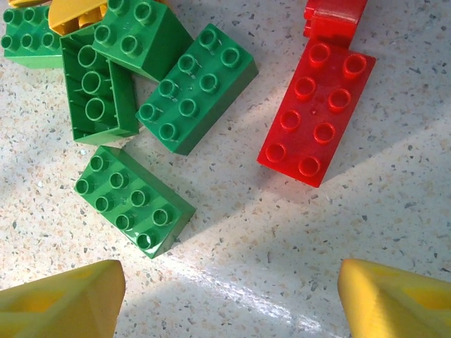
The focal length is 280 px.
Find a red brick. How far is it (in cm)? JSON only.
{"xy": [317, 113], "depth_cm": 12.4}
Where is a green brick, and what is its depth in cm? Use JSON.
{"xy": [134, 201], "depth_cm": 14.4}
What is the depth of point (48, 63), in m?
0.179
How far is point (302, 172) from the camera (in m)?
0.122
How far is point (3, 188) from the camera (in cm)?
19.7
